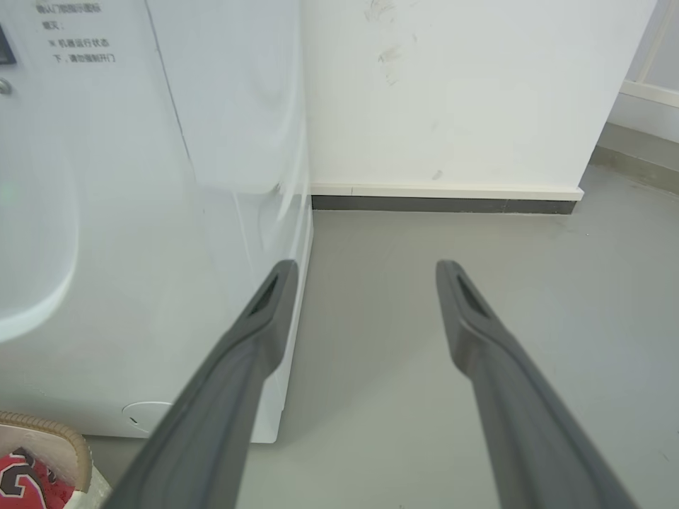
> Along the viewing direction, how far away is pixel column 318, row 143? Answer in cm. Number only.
84
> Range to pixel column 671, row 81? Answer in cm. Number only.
103
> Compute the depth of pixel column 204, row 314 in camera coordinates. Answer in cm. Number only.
29
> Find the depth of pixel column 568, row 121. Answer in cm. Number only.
76
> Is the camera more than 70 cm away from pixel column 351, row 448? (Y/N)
N
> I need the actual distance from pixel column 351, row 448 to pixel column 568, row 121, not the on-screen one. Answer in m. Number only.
0.82
